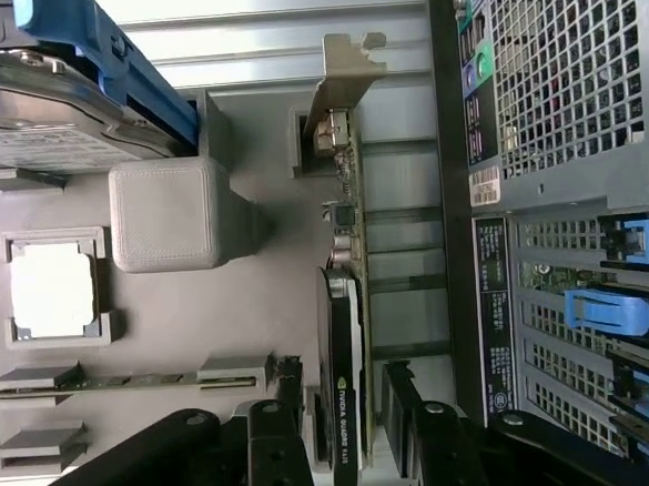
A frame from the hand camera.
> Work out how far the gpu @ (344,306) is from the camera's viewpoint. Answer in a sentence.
Along the camera's viewing axis, the gpu @ (344,306) is 0.175 metres out.
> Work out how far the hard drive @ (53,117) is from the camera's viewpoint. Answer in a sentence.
Along the camera's viewing axis, the hard drive @ (53,117) is 0.135 metres out.
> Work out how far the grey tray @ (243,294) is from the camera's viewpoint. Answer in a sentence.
Along the camera's viewing axis, the grey tray @ (243,294) is 0.250 metres out.
